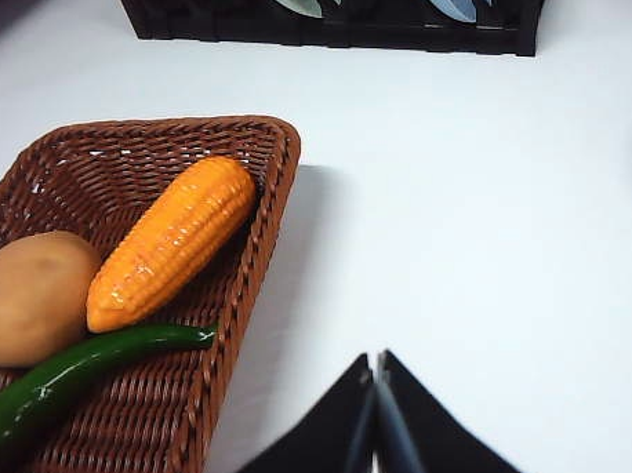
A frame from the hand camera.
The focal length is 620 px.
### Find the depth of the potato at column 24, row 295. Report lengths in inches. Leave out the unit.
12.9

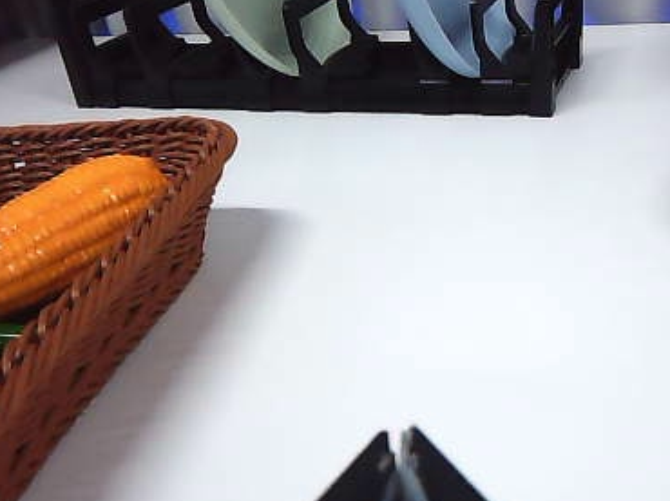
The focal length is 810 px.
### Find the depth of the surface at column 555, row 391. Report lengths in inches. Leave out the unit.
11.5

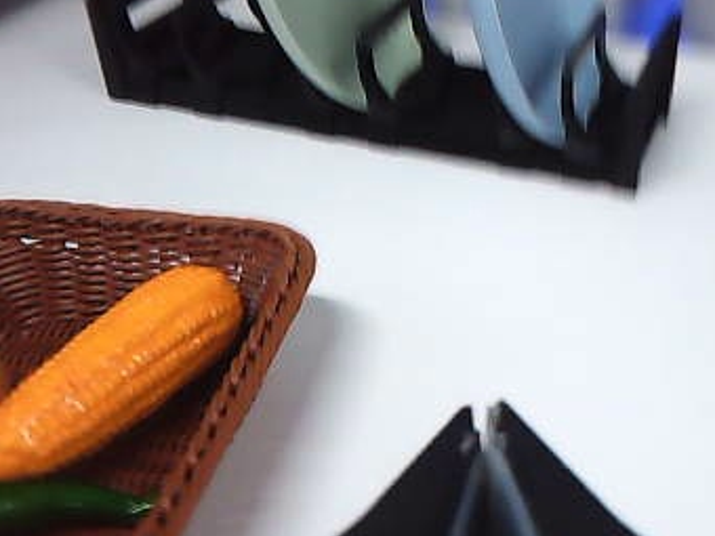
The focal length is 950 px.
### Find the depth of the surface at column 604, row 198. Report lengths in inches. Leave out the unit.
22.8

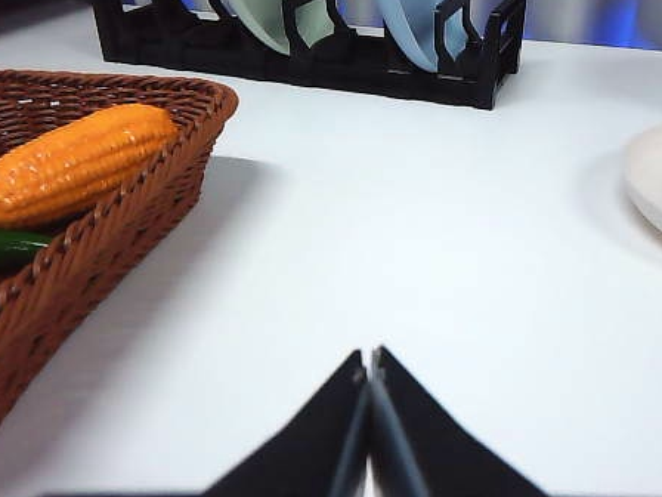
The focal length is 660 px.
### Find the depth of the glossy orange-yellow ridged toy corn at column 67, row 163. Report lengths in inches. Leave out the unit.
13.4

